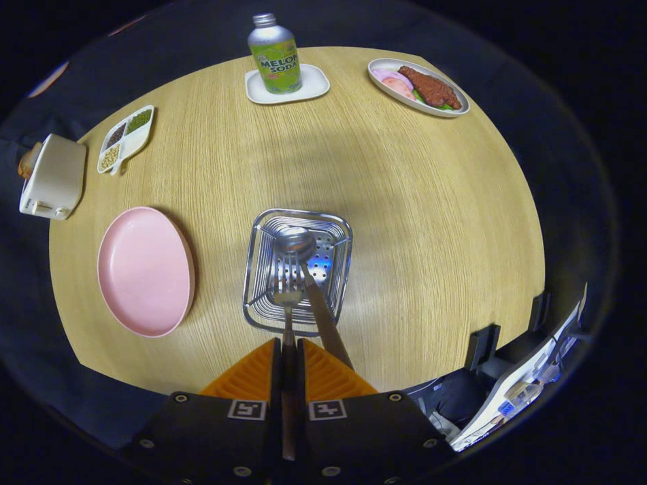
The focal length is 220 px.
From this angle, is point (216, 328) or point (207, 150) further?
point (207, 150)

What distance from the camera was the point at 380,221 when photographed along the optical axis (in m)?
0.264

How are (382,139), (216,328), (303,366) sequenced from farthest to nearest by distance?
(382,139) > (216,328) > (303,366)

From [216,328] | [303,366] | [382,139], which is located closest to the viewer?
[303,366]

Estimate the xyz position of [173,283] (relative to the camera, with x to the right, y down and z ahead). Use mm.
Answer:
(-200, 63, 247)

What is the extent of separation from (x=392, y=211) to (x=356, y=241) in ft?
0.210

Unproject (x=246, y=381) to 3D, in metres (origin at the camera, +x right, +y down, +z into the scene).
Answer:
(-0.033, 0.075, 0.080)

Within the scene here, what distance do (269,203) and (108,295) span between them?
12.58 inches

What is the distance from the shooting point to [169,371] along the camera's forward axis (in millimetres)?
236

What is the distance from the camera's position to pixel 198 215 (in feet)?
0.872

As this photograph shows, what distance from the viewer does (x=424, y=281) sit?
0.255 metres

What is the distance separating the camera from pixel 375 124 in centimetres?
28.2

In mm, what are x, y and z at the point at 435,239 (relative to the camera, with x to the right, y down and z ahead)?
(144, -5, 261)

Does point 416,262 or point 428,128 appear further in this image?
point 428,128

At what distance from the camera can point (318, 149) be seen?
0.277 meters

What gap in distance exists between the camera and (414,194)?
0.268m

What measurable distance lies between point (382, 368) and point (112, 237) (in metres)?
0.465

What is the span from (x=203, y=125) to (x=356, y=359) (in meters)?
0.468

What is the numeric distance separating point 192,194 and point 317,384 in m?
0.304

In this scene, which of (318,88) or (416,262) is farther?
(318,88)

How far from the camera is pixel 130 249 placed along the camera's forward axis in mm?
251

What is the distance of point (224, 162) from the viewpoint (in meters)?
0.276

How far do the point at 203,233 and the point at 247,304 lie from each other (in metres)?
0.121
